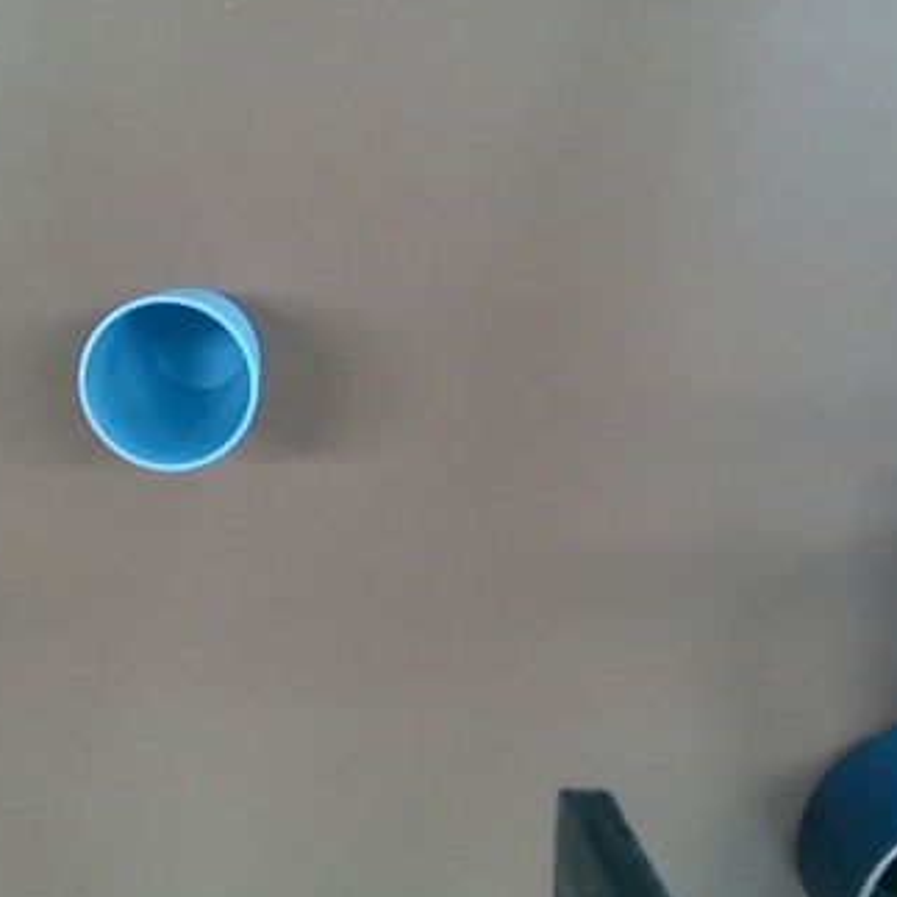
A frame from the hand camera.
Aligning the claw with the cup at [168, 365] in the gripper's own frame takes 6.7 cm left and 4.3 cm up.
